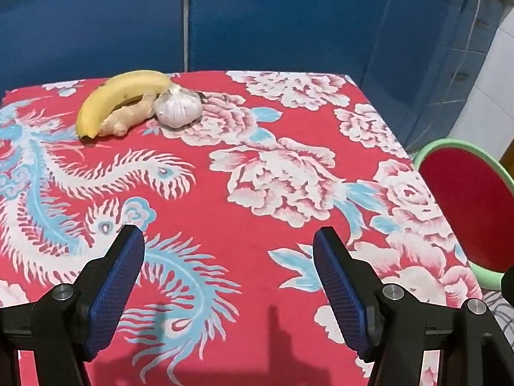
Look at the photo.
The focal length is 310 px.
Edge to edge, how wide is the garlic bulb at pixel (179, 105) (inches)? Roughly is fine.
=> Around 2 in, I'd say.
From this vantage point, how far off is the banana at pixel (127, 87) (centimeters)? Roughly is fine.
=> It's roughly 36 cm from the lens.
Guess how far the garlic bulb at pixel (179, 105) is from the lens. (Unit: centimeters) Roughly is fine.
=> Close to 33 cm.
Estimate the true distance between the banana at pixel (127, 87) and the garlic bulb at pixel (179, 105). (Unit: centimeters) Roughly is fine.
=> 9 cm
